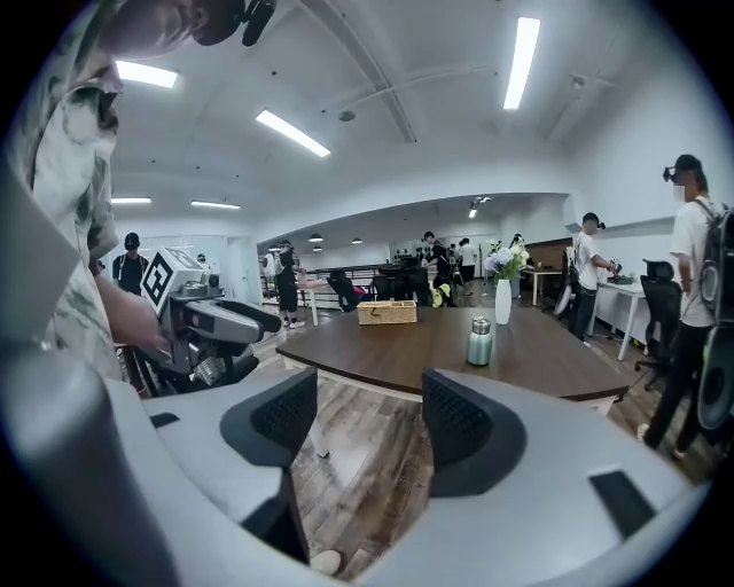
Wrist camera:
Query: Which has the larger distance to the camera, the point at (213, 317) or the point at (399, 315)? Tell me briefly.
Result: The point at (399, 315) is deeper.
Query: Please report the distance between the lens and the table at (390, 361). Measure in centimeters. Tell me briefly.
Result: 53.6 centimetres.
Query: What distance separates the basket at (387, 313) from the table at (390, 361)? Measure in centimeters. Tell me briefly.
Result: ~36.7 centimetres
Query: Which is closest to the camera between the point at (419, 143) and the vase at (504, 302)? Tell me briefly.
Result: The vase at (504, 302) is the nearer one.
